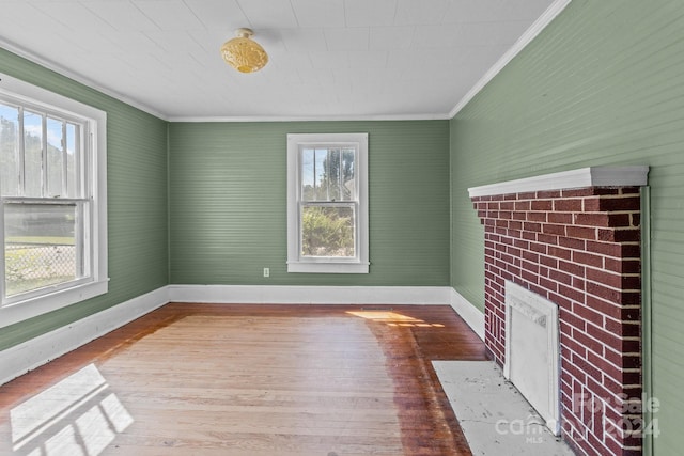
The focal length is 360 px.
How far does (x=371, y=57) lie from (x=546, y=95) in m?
1.38

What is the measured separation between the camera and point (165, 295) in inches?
200

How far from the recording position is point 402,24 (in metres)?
2.51

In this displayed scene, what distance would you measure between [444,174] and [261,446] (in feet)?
13.0

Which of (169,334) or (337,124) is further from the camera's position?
(337,124)

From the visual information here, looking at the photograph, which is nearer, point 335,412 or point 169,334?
point 335,412

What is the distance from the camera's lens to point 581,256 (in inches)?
74.7

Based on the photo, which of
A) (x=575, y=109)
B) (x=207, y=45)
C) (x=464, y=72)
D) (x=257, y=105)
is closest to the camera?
(x=575, y=109)

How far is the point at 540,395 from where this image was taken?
230 cm

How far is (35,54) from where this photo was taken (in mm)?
2982

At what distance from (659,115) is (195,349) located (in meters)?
3.72

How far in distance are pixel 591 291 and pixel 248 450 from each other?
2027 mm

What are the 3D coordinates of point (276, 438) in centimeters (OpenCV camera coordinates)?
(-39, 125, 215)

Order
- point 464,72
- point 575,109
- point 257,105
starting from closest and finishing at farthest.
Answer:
point 575,109 < point 464,72 < point 257,105

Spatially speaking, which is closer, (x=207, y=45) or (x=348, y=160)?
(x=207, y=45)

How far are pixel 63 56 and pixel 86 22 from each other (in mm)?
766

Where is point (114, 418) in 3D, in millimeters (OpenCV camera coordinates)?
(-1466, 1228, 2346)

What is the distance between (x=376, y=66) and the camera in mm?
3234

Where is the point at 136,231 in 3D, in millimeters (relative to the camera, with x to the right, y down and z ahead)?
(-2526, 39, 4461)

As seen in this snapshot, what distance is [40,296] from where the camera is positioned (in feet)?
10.2

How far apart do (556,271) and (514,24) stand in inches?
67.6

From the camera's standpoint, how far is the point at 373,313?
4574mm

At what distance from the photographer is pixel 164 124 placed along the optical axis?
5016mm
